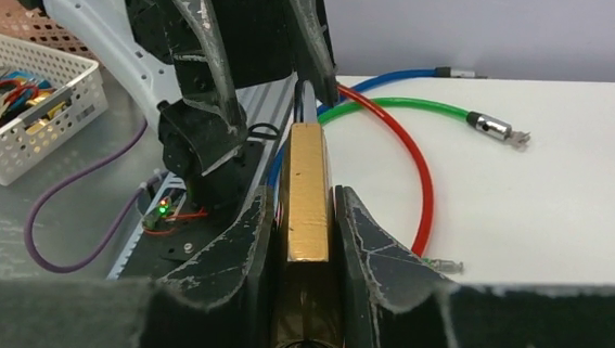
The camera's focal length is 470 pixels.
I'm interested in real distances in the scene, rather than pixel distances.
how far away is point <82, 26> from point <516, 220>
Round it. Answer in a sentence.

That's roughly 0.51 m.

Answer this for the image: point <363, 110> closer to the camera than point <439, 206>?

No

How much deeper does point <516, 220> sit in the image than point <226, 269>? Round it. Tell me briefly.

About 0.43 m.

